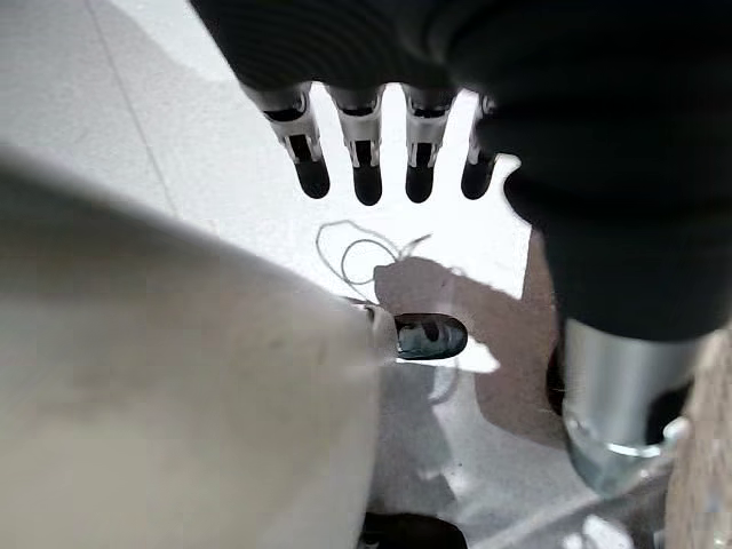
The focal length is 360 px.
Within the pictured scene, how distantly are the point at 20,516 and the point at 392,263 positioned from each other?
48.9 centimetres

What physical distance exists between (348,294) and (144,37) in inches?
21.94

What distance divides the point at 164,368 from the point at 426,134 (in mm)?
133

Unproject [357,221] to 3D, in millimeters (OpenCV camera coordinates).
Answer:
(-25, -114, 555)

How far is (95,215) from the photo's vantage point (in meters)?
0.152

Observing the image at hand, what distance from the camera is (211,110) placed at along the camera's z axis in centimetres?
57.8

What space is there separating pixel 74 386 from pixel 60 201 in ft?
0.381

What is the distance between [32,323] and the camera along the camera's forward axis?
0.317 feet

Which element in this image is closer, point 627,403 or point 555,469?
point 627,403

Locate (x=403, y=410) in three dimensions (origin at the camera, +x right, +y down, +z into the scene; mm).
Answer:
(43, 168, 521)

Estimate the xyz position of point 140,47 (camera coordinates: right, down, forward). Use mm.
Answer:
(-391, -415, 599)

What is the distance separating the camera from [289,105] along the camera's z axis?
114mm

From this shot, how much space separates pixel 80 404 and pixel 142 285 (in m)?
0.045

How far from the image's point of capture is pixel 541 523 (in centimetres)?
49.6

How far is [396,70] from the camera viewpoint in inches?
2.92

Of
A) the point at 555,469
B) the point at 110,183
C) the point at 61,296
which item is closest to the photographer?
the point at 61,296

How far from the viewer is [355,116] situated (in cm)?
13.9

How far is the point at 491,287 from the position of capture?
1.752ft

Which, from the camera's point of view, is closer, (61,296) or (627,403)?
(627,403)

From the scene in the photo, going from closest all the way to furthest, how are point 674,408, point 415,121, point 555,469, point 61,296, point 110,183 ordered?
point 674,408
point 61,296
point 415,121
point 555,469
point 110,183

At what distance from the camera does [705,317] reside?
0.065 m

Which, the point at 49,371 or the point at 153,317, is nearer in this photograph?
the point at 49,371

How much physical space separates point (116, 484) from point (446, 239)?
1.654 ft
